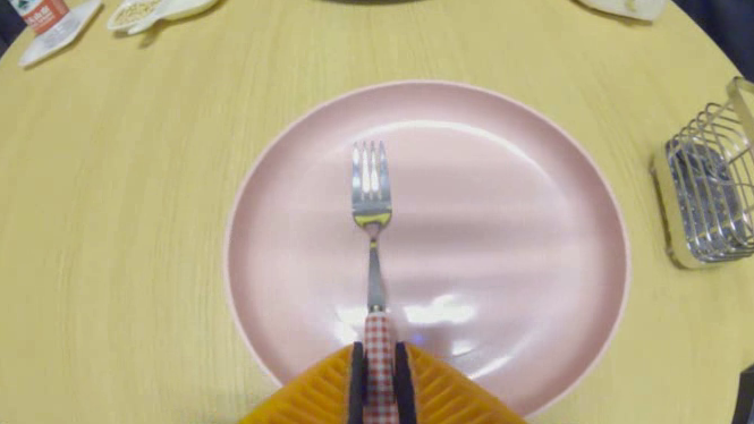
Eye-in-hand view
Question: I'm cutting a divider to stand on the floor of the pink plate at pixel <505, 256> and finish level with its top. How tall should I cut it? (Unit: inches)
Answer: 0.8 inches

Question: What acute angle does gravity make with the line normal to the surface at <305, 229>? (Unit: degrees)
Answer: 6 deg

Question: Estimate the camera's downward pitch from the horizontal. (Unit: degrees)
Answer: 67 deg

